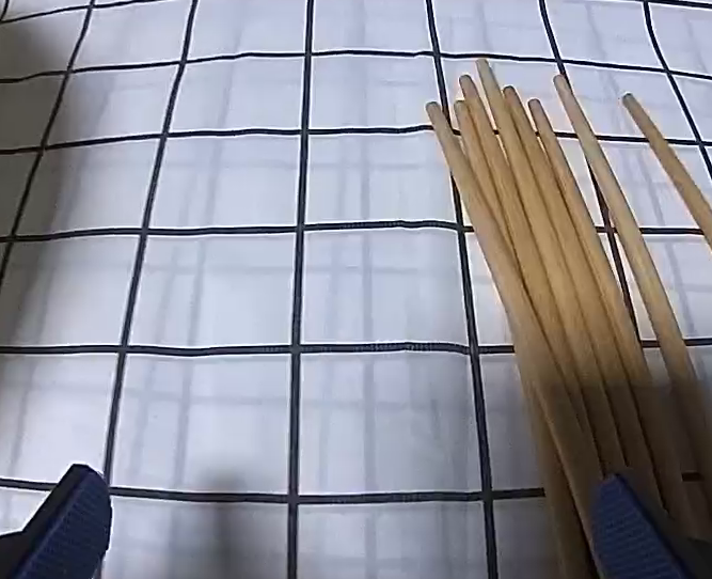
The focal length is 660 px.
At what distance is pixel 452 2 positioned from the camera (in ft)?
0.796

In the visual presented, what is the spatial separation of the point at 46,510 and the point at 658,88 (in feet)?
0.789

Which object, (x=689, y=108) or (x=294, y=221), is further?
(x=689, y=108)

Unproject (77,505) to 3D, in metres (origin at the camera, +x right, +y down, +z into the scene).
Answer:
(-0.046, 0.036, 0.097)

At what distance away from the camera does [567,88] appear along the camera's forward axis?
0.220 m

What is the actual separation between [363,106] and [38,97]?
12.4cm

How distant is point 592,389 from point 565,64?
131 mm

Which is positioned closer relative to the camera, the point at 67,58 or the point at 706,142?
the point at 706,142

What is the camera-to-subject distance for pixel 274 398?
0.163m

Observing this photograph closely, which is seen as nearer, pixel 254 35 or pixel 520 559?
pixel 520 559

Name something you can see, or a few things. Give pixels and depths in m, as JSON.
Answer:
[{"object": "checked cloth", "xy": [225, 240], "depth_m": 0.188}]

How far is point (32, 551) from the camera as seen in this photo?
0.081 metres

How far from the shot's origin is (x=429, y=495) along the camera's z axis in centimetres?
15.0

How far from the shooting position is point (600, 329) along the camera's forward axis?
0.553ft

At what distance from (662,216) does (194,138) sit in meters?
0.155

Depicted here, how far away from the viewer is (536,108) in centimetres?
21.3

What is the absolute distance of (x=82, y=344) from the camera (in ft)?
0.561

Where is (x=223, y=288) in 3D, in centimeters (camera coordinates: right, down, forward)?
(-3.7, 0.0, 18.0)
